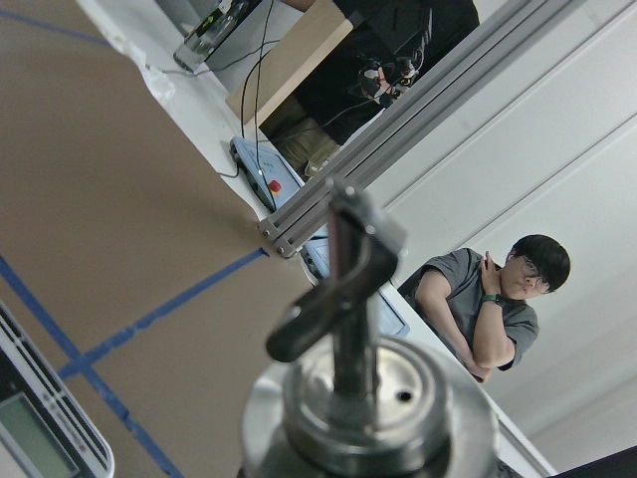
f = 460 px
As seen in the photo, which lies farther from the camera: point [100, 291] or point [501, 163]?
point [501, 163]
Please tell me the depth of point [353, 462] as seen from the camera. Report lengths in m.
0.16
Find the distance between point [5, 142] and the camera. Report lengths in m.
0.47
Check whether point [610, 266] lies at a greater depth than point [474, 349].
yes
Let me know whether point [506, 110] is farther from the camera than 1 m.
yes
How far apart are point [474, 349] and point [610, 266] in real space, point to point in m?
1.28
